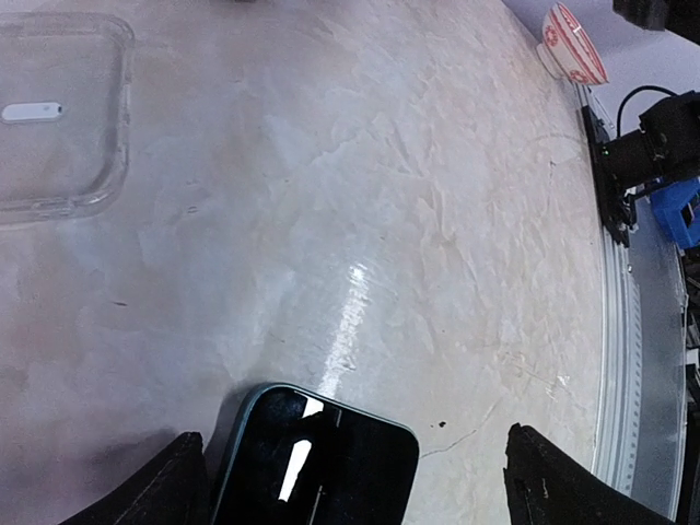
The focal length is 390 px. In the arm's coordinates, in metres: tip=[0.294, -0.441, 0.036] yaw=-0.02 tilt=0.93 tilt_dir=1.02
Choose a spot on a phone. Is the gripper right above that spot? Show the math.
Phone: at (310, 459)
Going straight down, the gripper lands at: (312, 442)
Offset right in the image ≈ -0.001 m
Offset up in the image ≈ -0.005 m
Image right, in the arm's axes = (cos(yaw), sin(yaw)) = (cos(-0.02), sin(-0.02)) = (1.000, -0.020)
Image up, in the arm's axes = (-sin(yaw), cos(yaw)) = (0.020, 1.000)
Move = offset right · image right + offset up · image up = -0.001 · (1.000, -0.020) + (-0.005) · (0.020, 1.000) = (-0.001, -0.005) m
Goal = tip + move = (0.294, -0.441) + (-0.001, -0.005) = (0.293, -0.446) m
Length of the move = √((-0.001)² + (-0.005)²) = 0.005 m
Lined up (within 0.02 m)? 0.005 < 0.02, so yes
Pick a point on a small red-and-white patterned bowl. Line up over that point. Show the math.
Small red-and-white patterned bowl: at (567, 54)
Going straight down, the gripper lands at: (312, 442)
Offset right in the image ≈ 0.289 m
Offset up in the image ≈ 0.344 m
Image right, in the arm's axes = (cos(yaw), sin(yaw)) = (cos(-0.02), sin(-0.02)) = (1.000, -0.020)
Image up, in the arm's axes = (-sin(yaw), cos(yaw)) = (0.020, 1.000)
Move = offset right · image right + offset up · image up = 0.289 · (1.000, -0.020) + 0.344 · (0.020, 1.000) = (0.296, 0.338) m
Goal = tip + move = (0.294, -0.441) + (0.296, 0.338) = (0.590, -0.103) m
Length of the move = √(0.296² + 0.338²) = 0.449 m
Lined up before moving (within 0.02 m)? 0.449 ≥ 0.02, so no
